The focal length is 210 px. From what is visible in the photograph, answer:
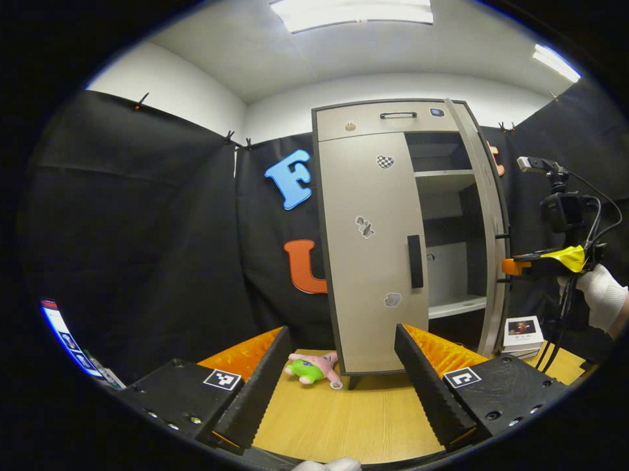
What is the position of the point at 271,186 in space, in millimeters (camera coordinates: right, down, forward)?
(-238, -298, 1096)

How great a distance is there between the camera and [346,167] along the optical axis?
0.52 metres

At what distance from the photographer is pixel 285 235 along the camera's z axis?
106.1cm

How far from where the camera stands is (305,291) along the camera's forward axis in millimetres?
1022

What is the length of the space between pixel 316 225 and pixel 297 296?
0.42 metres

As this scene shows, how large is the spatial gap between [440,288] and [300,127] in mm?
1507

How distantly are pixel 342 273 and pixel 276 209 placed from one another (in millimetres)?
680

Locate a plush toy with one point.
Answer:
(312, 369)

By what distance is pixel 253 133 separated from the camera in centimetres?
152.9

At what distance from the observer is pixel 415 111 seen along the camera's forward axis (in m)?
0.48

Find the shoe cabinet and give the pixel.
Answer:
(381, 121)

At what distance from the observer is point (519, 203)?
57.1cm

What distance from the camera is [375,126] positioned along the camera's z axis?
0.51m

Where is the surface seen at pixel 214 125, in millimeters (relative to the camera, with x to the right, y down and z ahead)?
(-810, -949, 1284)

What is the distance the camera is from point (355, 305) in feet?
1.64

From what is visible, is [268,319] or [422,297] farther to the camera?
[268,319]

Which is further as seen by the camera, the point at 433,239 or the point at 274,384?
the point at 433,239

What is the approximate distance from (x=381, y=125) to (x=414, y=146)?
6.37 inches

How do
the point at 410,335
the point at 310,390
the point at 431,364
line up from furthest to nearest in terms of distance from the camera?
1. the point at 310,390
2. the point at 410,335
3. the point at 431,364
